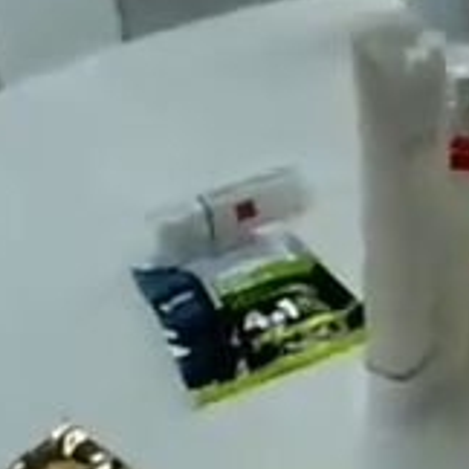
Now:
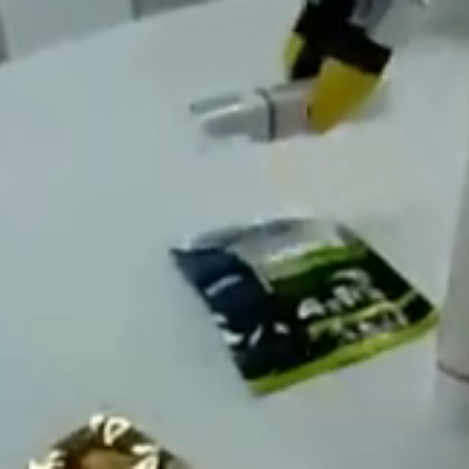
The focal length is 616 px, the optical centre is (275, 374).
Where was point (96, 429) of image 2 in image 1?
[57, 442]
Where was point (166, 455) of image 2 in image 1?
[117, 463]
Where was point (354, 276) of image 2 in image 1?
[300, 289]
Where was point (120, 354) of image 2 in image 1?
[81, 372]
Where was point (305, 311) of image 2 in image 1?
[250, 323]
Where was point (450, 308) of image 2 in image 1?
[372, 311]
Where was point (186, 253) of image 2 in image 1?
[146, 272]
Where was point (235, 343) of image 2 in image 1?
[183, 355]
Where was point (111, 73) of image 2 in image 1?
[87, 102]
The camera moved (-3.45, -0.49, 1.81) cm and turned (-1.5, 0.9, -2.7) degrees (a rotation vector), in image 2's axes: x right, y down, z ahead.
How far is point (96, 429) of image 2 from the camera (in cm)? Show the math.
In image 1: (57, 442)
Lens distortion: too large to triangulate
Depth by eye: about 29.9 cm
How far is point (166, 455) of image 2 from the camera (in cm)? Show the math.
In image 1: (117, 463)
Lens distortion: small
With the camera's turn undone = (117, 463) rotated by (1.5, -0.9, 2.7) degrees = (104, 439)
Parallax in x = 104 - 166 = -62 px
Pixels from centre = 104 - 275 = -171 px
Depth = (focal length * move right - pixels from centre * move ahead) / parallax = (616 * (-3.45) - (-171) * 1.81) / (-62) = (-2125.2 - (-309.51)) / (-62) = -1815.69 / (-62) = 29.3 cm
